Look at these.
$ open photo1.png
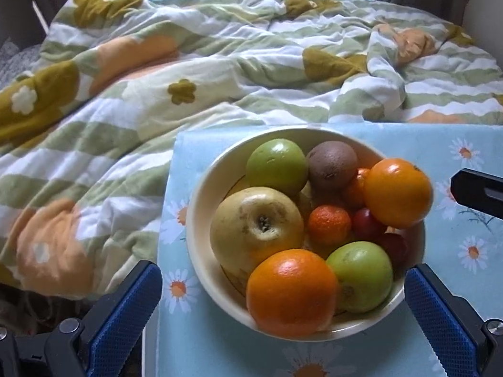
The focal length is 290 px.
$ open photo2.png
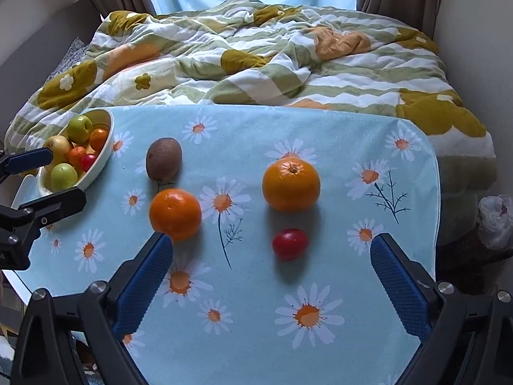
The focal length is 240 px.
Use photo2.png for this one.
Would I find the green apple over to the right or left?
left
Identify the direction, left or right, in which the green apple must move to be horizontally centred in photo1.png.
left
